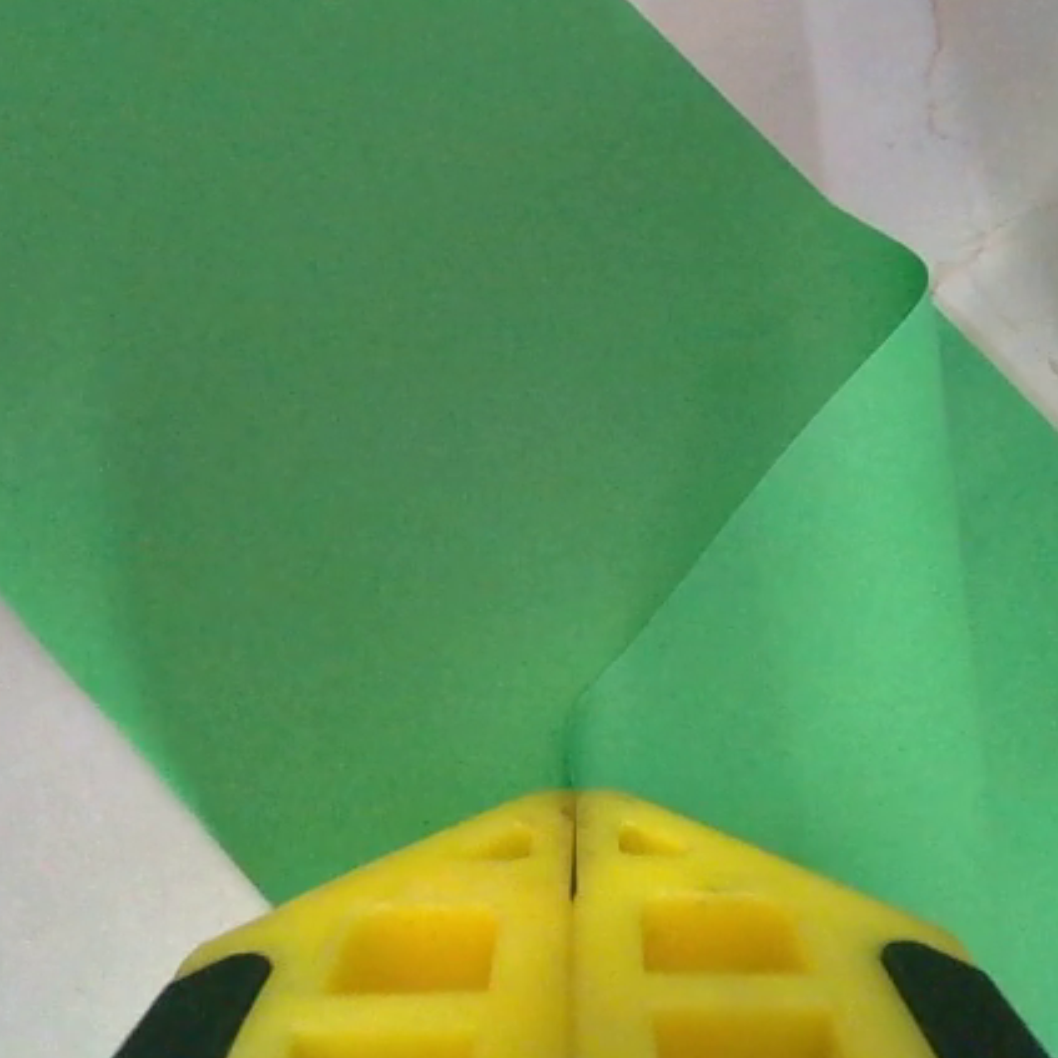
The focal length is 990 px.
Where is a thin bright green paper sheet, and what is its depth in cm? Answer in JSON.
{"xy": [323, 305], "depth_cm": 10.7}
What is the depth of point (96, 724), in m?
0.092
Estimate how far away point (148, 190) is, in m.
0.106
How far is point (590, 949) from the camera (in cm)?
6.4
